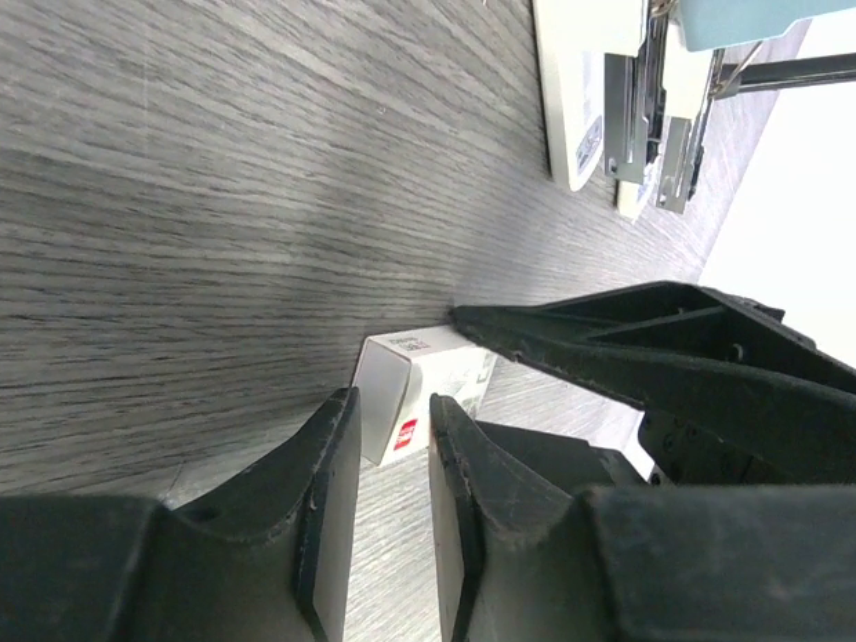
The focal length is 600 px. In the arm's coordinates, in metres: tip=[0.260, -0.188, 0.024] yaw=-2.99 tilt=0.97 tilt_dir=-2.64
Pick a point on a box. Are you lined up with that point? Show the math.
Box: at (416, 363)
Going straight down, the gripper lands at: (388, 403)
Gap right in the image ≈ 0.007 m
Gap up in the image ≈ 0.009 m
Image right, in the arm's axes = (cos(yaw), sin(yaw)) = (cos(-2.99), sin(-2.99)) = (-0.989, -0.151)
Image up, in the arm's axes = (-sin(yaw), cos(yaw)) = (0.151, -0.989)
Move = gap right × image right + gap up × image up = 0.007 × (-0.989, -0.151) + 0.009 × (0.151, -0.989) = (-0.006, -0.010) m
New position = tip + move = (0.260, -0.188) + (-0.006, -0.010) = (0.254, -0.198) m
Distance to move = √((-0.006)² + (-0.010)²) = 0.012 m
Lined up (within 0.02 m)? 0.012 < 0.02, so yes
